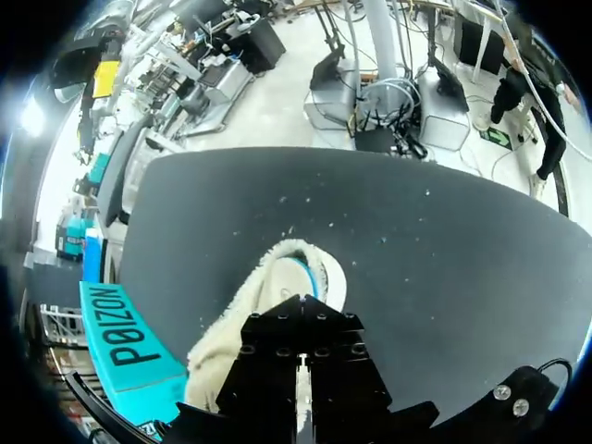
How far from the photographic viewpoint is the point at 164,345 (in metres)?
0.259

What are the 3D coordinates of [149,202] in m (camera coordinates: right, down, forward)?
(-0.374, -0.063, 0.371)

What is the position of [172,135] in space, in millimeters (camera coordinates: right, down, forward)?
(-1655, -1183, 1900)

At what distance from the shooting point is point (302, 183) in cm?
21.6

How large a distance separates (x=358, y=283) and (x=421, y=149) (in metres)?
0.885

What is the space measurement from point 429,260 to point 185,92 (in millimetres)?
2427

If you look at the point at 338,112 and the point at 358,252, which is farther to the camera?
the point at 338,112

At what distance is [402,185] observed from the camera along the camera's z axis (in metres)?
0.175

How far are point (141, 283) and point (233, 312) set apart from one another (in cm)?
37.2

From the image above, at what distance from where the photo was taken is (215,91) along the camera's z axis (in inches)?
50.81

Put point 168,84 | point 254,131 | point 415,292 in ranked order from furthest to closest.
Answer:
point 168,84, point 254,131, point 415,292

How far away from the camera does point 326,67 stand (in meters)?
0.663

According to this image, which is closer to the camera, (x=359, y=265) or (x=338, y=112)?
(x=359, y=265)

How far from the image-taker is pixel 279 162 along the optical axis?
0.236 m

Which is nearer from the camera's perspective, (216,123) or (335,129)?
(335,129)

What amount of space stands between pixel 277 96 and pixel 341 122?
81.7 cm

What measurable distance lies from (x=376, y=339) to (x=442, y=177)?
175mm

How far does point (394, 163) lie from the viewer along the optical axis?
0.182 meters

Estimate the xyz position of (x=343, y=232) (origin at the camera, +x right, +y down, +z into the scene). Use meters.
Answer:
(0.041, 0.005, 0.188)

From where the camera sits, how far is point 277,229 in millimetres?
215

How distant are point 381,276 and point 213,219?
0.226 metres

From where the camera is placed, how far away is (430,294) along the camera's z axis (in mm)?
144

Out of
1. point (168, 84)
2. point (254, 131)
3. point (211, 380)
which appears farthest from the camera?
point (168, 84)
